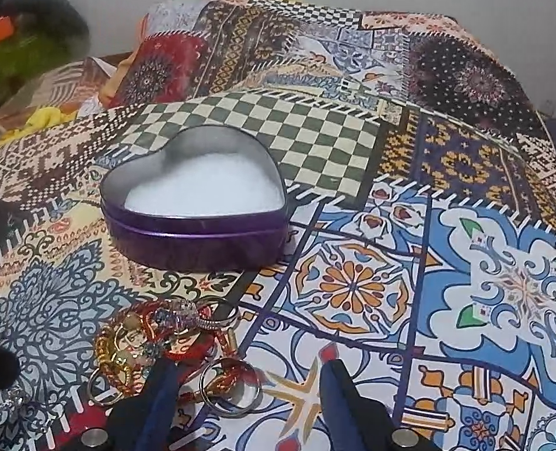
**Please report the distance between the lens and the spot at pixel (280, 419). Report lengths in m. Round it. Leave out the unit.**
0.11

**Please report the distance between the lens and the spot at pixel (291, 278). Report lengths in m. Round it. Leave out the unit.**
0.18

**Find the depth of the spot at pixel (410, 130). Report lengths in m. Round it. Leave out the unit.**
0.29

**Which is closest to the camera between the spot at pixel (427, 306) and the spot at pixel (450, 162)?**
spot at pixel (427, 306)

